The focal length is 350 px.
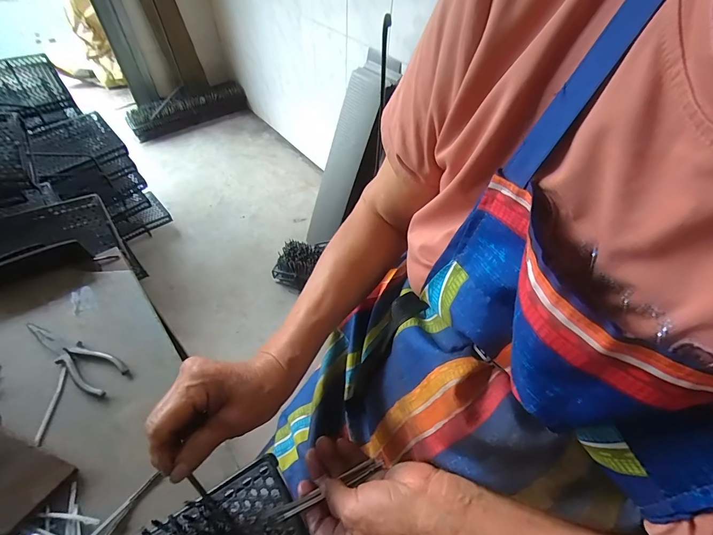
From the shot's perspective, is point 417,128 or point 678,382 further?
point 417,128

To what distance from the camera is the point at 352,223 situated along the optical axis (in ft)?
1.29

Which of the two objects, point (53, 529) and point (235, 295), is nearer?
point (53, 529)

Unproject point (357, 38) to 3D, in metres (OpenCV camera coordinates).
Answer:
(0.002, -0.683, 1.052)

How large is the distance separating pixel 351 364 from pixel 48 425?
0.39m

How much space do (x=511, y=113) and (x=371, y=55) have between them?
1.00 m

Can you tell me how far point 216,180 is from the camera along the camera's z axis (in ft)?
5.05

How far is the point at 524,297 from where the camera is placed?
17.7cm

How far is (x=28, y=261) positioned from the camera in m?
0.56

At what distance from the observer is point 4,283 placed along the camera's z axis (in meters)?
0.56

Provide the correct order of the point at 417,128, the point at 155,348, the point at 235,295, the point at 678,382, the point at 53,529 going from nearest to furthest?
the point at 678,382
the point at 417,128
the point at 53,529
the point at 155,348
the point at 235,295

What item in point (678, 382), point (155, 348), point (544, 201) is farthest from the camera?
point (155, 348)

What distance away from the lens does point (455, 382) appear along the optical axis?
268 mm

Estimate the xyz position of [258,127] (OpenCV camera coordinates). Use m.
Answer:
(-0.511, -0.728, 1.835)

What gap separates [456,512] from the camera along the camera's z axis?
24.9cm

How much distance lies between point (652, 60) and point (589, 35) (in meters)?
0.04

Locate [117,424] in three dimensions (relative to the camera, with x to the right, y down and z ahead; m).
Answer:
(-0.301, 0.197, 0.443)

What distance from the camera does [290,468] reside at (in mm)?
435

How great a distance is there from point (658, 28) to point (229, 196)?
152.2cm

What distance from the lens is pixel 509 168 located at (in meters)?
0.21

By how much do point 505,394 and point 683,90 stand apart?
207 mm

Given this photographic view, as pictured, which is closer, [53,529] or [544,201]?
[544,201]

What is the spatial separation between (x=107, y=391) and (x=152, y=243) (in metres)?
0.95
